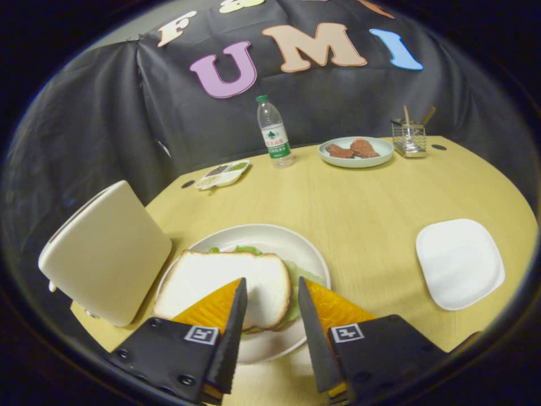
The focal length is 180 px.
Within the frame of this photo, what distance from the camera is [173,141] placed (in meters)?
0.83

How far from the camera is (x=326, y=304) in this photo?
3.77 inches

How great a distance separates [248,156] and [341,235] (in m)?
0.73

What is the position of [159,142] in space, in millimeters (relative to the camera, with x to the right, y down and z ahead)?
(-601, -377, 821)

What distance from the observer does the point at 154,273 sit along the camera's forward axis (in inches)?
9.56

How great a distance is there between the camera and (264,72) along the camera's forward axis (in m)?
0.61

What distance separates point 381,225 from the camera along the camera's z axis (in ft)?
0.77

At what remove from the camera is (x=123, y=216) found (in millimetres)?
208

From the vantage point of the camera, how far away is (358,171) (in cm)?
40.1

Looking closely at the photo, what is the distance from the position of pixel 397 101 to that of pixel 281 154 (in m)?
0.61

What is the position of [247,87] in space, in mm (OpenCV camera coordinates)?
(-107, -594, 673)

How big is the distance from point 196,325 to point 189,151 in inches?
38.90

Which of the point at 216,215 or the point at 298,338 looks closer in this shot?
the point at 298,338

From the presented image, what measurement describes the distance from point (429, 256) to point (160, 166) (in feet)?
3.55

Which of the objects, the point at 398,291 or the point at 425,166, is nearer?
the point at 398,291

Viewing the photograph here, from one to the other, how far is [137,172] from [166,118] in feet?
1.15

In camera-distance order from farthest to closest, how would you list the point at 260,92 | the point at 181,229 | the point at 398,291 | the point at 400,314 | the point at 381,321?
the point at 260,92 > the point at 181,229 > the point at 398,291 > the point at 400,314 > the point at 381,321

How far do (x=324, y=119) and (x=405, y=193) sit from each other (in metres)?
0.57

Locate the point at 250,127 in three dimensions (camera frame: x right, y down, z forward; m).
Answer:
(-0.095, -0.401, 0.792)

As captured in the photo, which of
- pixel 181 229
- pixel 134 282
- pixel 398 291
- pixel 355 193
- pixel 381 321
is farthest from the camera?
pixel 181 229

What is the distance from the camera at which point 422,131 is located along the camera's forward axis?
1.141 feet

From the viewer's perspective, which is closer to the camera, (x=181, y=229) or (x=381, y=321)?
(x=381, y=321)

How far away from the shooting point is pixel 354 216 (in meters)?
0.27
